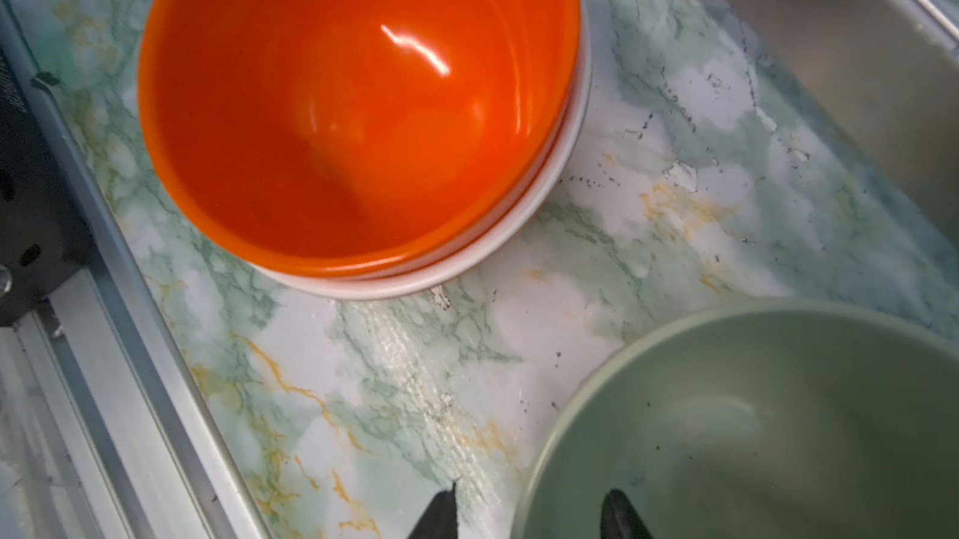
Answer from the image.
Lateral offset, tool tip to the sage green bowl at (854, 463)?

right: 9.4 cm

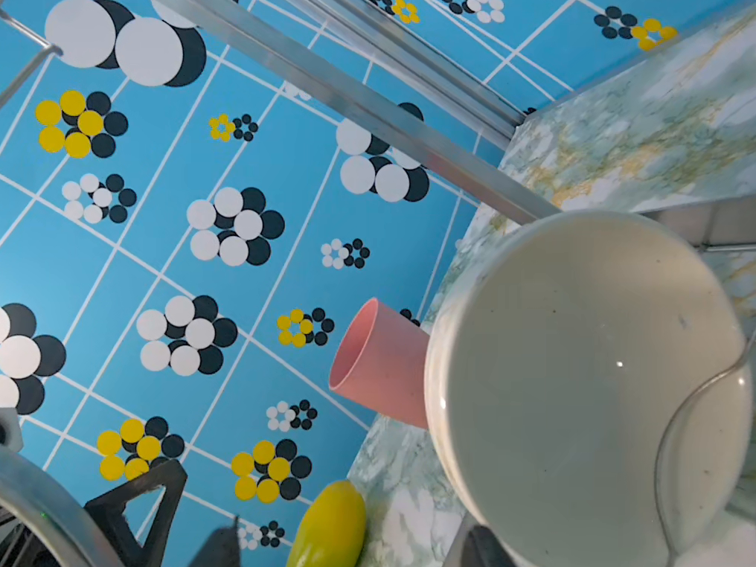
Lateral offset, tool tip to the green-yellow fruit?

left: 1.2 cm

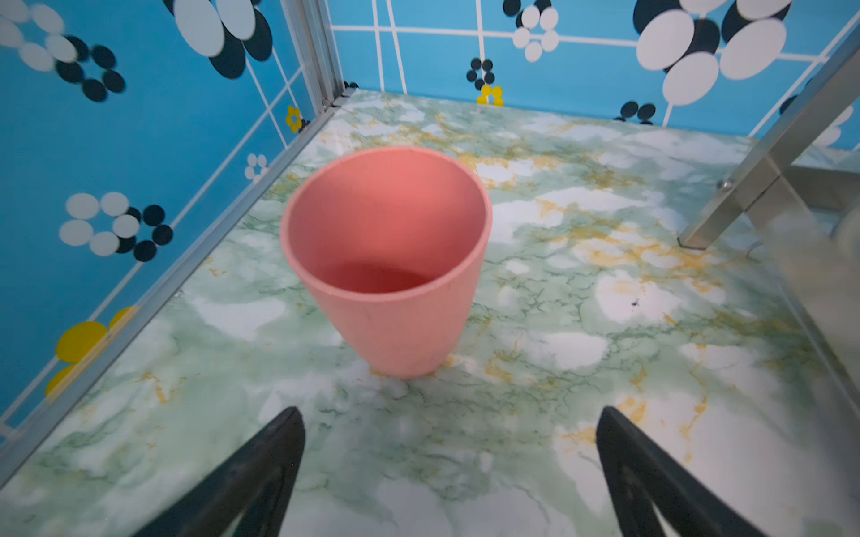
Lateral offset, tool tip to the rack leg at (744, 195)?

right: 21.2 cm

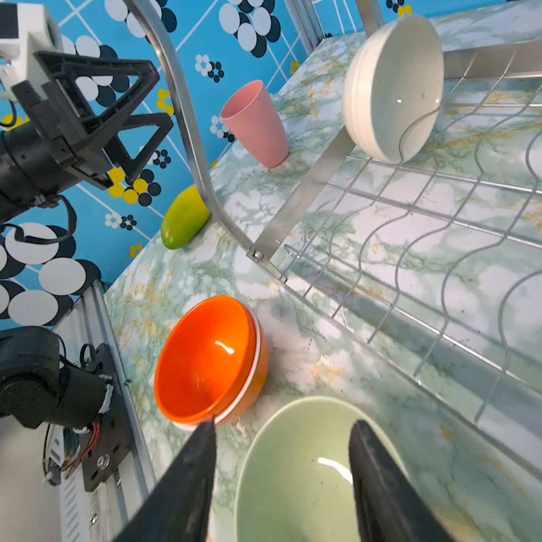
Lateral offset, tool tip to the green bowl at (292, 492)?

right: 1.3 cm

